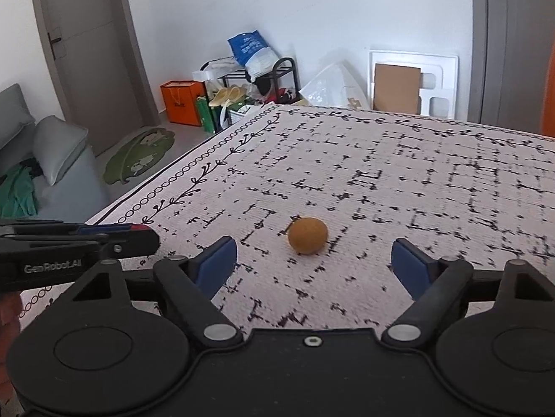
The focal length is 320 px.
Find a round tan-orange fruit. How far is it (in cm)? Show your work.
Position in the image: (307, 235)
Edge pixels: (287, 236), (328, 236)
Apparent span = 328 - 287 = 41 px
True span ≈ 2.9 cm
Distance = focal length × true span / apparent span = 320 × 2.9 / 41 = 22.6 cm
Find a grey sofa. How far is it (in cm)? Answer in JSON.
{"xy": [72, 194], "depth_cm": 118.9}
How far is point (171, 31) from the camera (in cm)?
214.2
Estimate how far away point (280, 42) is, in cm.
180.2
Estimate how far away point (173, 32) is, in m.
2.136
